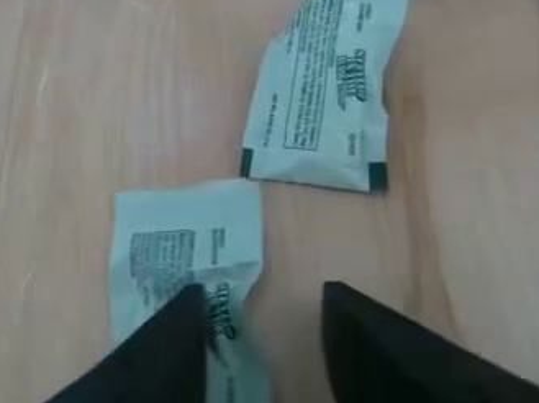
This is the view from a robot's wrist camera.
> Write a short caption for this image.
Gripper above two printed packets
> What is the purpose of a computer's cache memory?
It keeps frequently used data close to the processor so it can be reached quickly.
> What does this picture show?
Two pale packets with dark printing lie on a light wooden surface, with two dark gripper fingers reaching in from the bottom edge.
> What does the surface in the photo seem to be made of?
Light-coloured wood
